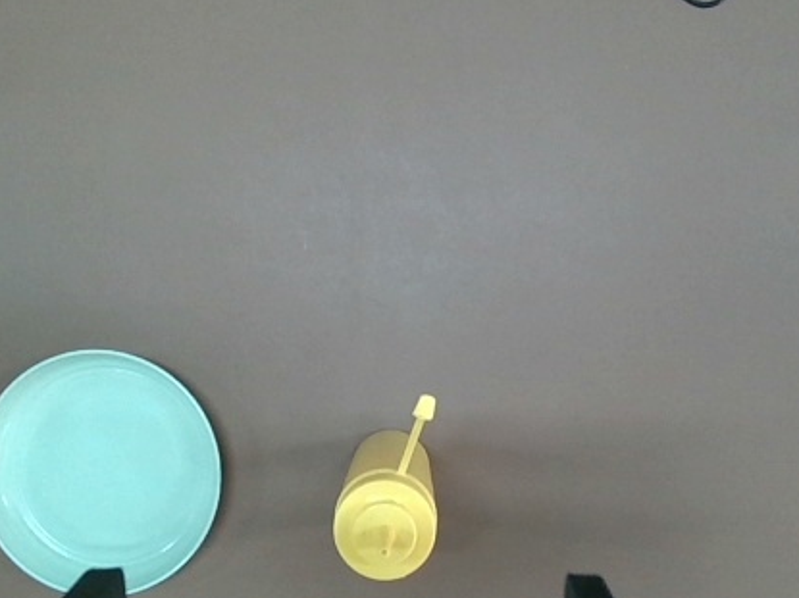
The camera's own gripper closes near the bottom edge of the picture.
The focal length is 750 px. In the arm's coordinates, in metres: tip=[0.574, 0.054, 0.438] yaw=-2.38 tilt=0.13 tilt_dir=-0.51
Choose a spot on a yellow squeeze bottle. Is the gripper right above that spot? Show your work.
Yellow squeeze bottle: pixel (386, 520)
Spot straight below the gripper: (403, 398)
Offset right in the picture ~ -0.006 m
Offset up in the picture ~ -0.055 m
Picture right, in the arm's axes = (cos(yaw), sin(yaw)) = (cos(-2.38), sin(-2.38)) = (-0.724, -0.690)
Picture up, in the arm's axes = (-sin(yaw), cos(yaw)) = (0.690, -0.724)
Move = offset right * picture right + offset up * picture up = -0.006 * (-0.724, -0.690) + (-0.055) * (0.690, -0.724) = (-0.034, 0.044) m
Target = tip + move = (0.574, 0.054) + (-0.034, 0.044) = (0.540, 0.098) m
Length of the move = sqrt((-0.034)**2 + 0.044**2) = 0.056 m
Lined up (within 0.02 m)? 0.056 >= 0.02, so no
